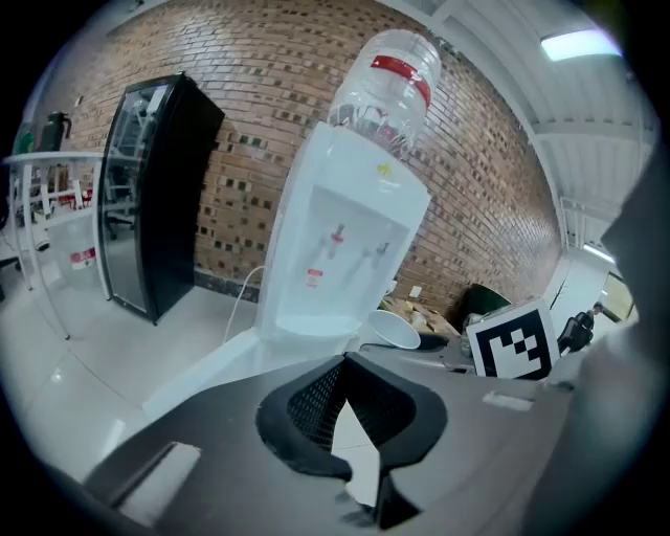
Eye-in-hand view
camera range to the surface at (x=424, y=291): 1128mm.
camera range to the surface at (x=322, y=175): 216mm.
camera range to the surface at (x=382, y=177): 247mm.
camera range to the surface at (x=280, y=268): 264mm.
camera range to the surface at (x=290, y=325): 322mm.
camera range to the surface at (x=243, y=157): 617mm.
